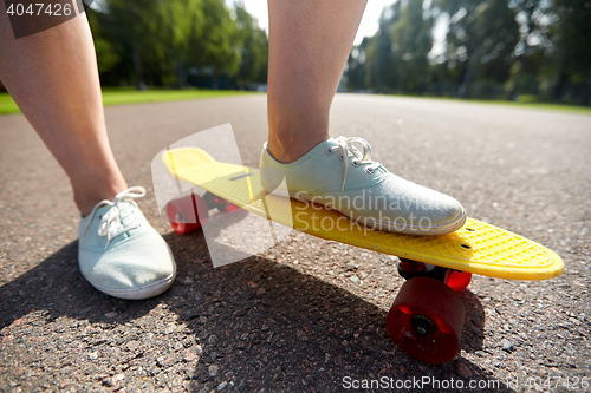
1. How broad is the white sneaker seen at (362, 189)? Report lengths in centimetres. Roughly is fine. Just the number.
10
2. What is the length of the white sneaker seen at (362, 189) at its widest or tallest, whichever is longer? Report lengths in centimetres. Roughly is fine. Just the number.
26
